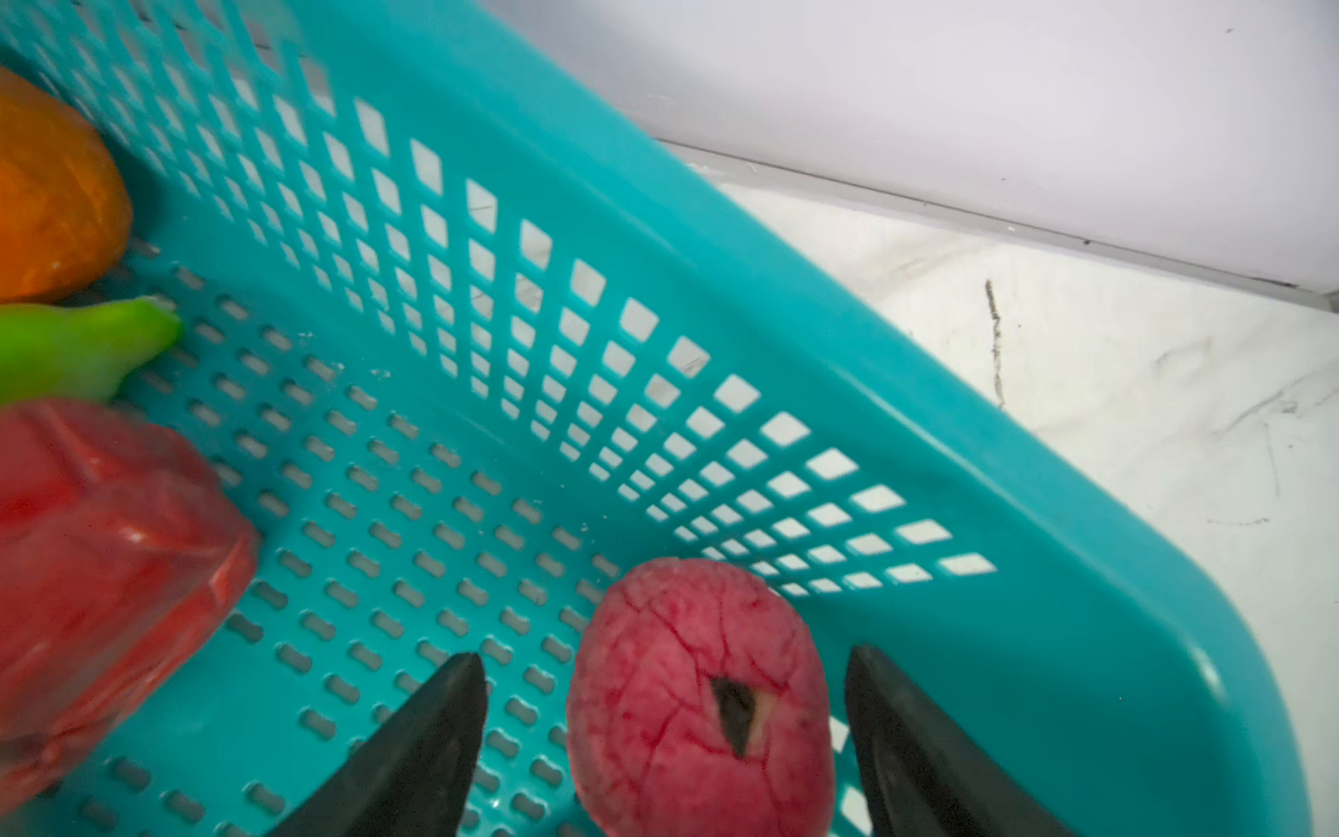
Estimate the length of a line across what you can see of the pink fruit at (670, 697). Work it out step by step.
Physical size ~ 5.7 cm
Edges: (568, 697), (828, 697)
Size in pixels = 828 - 568 = 260 px
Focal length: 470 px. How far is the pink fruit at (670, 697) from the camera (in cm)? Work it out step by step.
Distance = focal length * physical size / size in pixels = 470 * 5.7 / 260 = 10.3 cm
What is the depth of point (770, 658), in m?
0.101
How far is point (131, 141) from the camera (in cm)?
13.7
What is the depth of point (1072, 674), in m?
0.086
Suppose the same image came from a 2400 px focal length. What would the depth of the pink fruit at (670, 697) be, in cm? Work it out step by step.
Distance = focal length * physical size / size in pixels = 2400 * 5.7 / 260 = 52.6 cm
